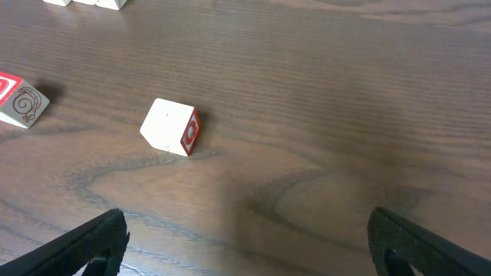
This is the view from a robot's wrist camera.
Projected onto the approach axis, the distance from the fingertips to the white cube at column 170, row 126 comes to 9cm.
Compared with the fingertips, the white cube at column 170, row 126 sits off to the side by 5cm left.
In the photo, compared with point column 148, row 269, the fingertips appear higher.
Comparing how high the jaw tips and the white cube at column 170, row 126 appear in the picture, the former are lower.
